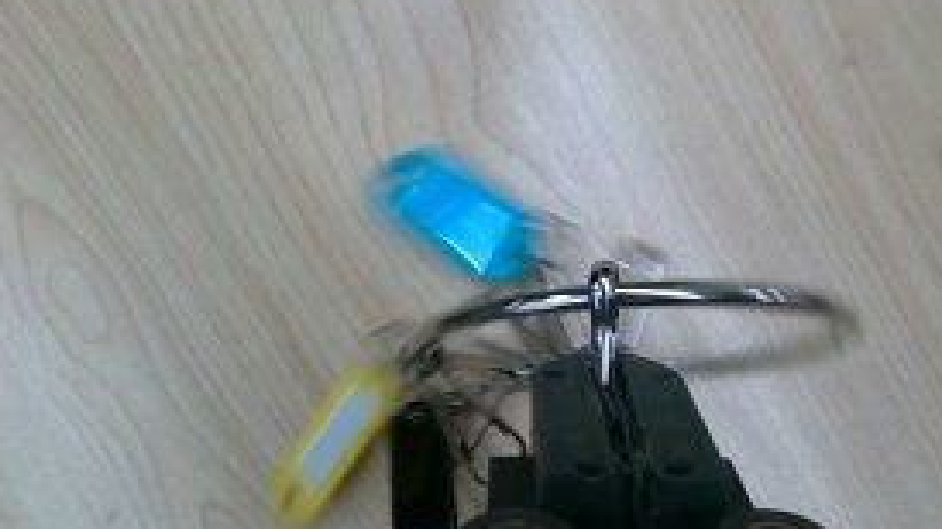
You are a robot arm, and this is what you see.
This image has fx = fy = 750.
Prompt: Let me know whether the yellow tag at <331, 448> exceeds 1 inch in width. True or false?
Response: False

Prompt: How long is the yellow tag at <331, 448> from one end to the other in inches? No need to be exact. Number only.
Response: 2

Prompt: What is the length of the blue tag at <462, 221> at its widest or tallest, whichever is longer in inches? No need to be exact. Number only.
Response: 2

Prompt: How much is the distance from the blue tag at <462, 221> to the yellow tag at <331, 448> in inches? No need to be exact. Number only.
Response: 3

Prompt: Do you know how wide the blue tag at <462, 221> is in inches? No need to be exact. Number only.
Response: 1

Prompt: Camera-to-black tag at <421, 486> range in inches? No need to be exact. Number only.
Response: 8

